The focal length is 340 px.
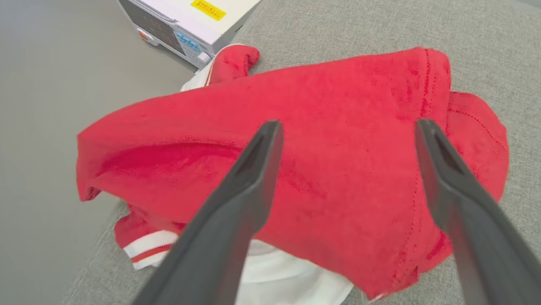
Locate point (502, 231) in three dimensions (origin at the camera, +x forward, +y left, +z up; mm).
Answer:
(60, -45, -16)

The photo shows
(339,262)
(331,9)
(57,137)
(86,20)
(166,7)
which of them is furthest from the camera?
(86,20)

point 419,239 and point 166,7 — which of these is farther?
point 166,7

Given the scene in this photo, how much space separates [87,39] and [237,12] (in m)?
0.418

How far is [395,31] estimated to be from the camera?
263 mm

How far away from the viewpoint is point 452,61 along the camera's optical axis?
24.2 centimetres

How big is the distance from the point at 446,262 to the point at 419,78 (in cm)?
11.1

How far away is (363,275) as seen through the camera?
0.155 metres

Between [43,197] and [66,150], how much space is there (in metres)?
0.087

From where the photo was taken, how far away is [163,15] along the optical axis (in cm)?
55.9

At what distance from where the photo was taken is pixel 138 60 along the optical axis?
74.6 cm

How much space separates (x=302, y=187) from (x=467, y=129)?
0.114 metres

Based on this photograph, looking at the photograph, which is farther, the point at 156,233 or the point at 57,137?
the point at 57,137

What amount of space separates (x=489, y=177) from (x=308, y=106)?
120mm

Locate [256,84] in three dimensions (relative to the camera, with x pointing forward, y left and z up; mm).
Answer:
(199, 8, 40)

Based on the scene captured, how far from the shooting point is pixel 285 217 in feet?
0.521

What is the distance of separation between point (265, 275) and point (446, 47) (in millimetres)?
219

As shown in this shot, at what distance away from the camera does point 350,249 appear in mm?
155

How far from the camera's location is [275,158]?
96 millimetres

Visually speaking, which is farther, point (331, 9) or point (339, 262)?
point (331, 9)

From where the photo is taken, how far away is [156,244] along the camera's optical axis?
0.692 ft

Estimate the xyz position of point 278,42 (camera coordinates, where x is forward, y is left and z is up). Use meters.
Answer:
(0.284, -0.006, 0.095)

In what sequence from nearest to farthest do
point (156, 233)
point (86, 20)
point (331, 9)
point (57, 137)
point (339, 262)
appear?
1. point (339, 262)
2. point (156, 233)
3. point (331, 9)
4. point (57, 137)
5. point (86, 20)
